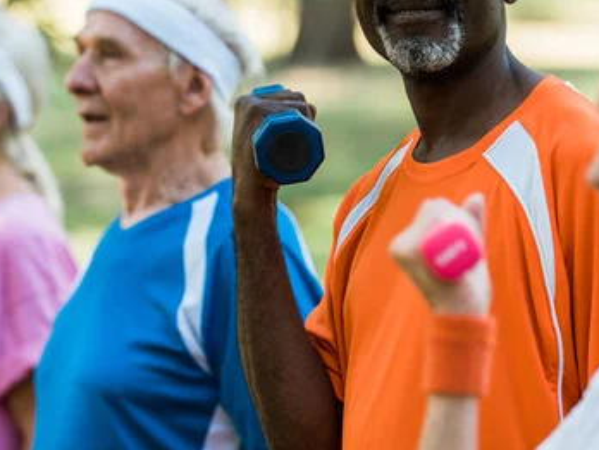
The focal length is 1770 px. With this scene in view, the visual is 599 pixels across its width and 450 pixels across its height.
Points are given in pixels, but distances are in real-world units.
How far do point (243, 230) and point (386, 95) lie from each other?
72.9ft

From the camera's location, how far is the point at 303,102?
9.82 feet

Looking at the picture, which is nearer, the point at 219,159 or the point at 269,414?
the point at 269,414

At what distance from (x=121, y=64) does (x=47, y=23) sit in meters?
5.50

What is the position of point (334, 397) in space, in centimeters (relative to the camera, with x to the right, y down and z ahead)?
(6, 30, 307)

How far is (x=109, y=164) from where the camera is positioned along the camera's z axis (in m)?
4.12

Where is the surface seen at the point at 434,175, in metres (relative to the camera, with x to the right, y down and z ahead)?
(0.22, -0.08, 2.88)

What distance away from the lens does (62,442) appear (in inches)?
148

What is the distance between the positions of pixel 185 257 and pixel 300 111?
3.03 feet

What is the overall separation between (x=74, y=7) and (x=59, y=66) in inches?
860

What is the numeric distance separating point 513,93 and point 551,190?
27cm

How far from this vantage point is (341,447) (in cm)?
309

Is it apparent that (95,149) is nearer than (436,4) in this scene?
No

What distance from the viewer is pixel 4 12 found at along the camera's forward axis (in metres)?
5.08

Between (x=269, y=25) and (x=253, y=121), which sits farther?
(x=269, y=25)

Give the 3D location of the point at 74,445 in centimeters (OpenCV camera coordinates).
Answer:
(-48, 47, 375)

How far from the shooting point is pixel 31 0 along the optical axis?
9.47 metres

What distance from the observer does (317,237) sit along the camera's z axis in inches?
544

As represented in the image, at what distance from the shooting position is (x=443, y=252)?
2.02m

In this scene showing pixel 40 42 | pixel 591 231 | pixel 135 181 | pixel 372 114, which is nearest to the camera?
pixel 591 231

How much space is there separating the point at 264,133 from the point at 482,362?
891 millimetres

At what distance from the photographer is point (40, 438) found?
389 cm

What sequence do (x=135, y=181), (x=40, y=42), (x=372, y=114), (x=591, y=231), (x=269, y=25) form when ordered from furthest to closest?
1. (x=269, y=25)
2. (x=372, y=114)
3. (x=40, y=42)
4. (x=135, y=181)
5. (x=591, y=231)
